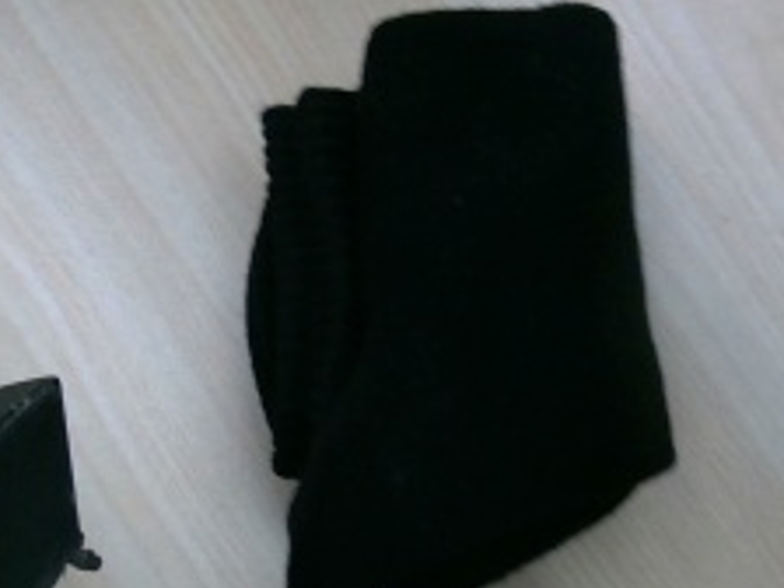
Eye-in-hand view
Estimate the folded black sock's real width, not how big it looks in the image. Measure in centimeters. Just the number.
7.7
